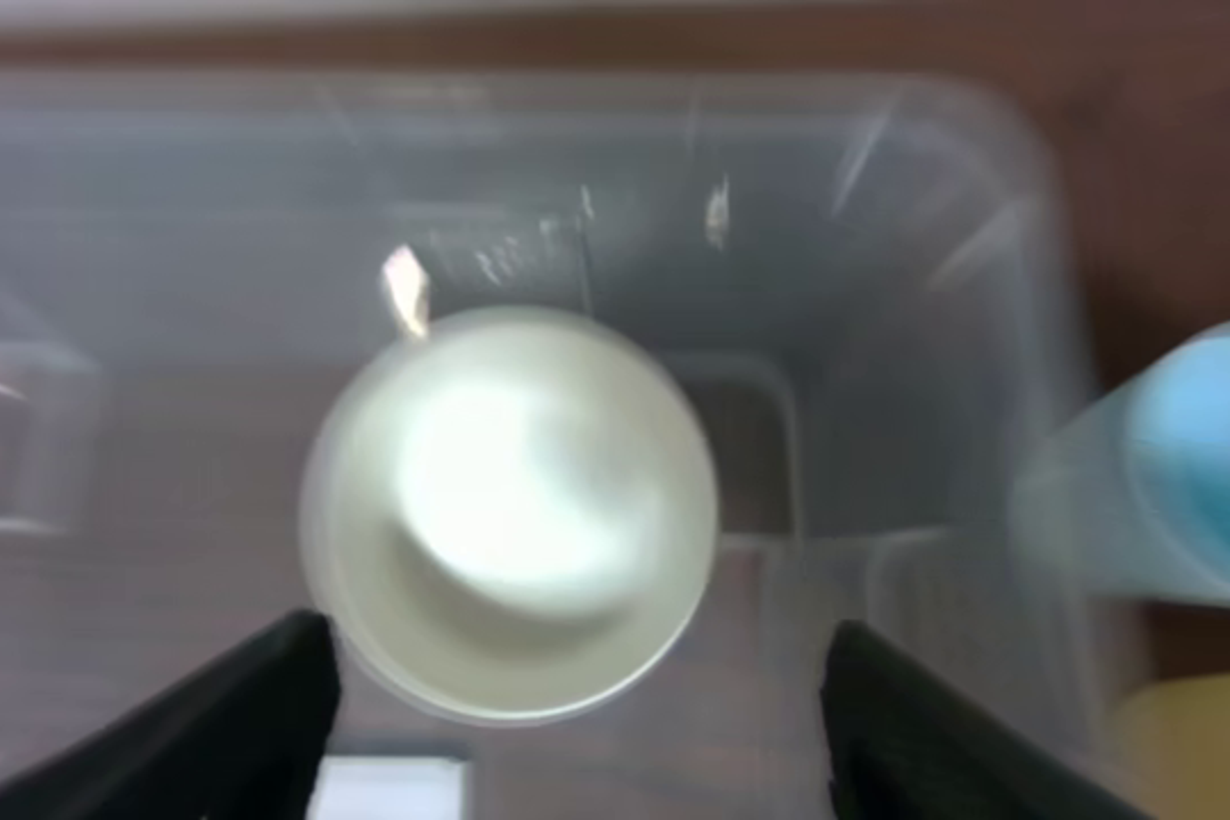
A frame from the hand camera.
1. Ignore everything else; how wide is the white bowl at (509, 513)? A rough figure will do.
Close to 12 cm.
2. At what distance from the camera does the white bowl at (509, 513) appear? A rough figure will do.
It's about 23 cm away.
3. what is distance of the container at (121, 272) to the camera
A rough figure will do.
The camera is 23 cm from the container at (121, 272).
